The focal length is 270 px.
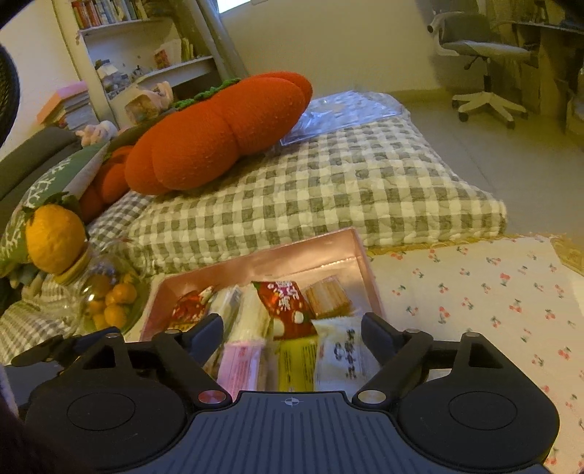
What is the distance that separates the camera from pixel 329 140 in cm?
41.8

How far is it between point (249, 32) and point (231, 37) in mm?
152

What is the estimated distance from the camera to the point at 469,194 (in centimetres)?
27.9

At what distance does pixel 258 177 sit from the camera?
1.274ft

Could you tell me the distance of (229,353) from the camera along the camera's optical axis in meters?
0.220

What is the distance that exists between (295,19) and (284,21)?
0.271ft

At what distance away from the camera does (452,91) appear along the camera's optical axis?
154.0cm

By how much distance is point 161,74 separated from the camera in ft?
3.588

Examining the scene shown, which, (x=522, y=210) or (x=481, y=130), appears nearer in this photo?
(x=522, y=210)

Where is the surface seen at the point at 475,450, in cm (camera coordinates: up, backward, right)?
(-3.8, -3.3, 3.5)

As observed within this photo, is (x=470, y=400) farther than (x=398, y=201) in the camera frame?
No

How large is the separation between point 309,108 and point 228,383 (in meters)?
0.572

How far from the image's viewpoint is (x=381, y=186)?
0.307m

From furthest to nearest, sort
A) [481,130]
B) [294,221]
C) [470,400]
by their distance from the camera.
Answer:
1. [481,130]
2. [294,221]
3. [470,400]

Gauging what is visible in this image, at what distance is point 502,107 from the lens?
1.098m

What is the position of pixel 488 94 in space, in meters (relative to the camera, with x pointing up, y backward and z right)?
(0.979, -1.156, 1.224)

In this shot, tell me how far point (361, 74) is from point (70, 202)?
80.51 inches

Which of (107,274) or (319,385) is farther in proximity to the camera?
(107,274)

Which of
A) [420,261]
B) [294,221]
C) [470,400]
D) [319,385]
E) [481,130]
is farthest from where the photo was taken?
[481,130]

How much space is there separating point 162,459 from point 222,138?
359mm

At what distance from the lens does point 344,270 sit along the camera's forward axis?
1.000 ft

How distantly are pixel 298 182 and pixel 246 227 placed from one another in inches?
3.53

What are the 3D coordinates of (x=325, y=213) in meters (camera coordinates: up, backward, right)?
(0.045, -0.323, 0.039)
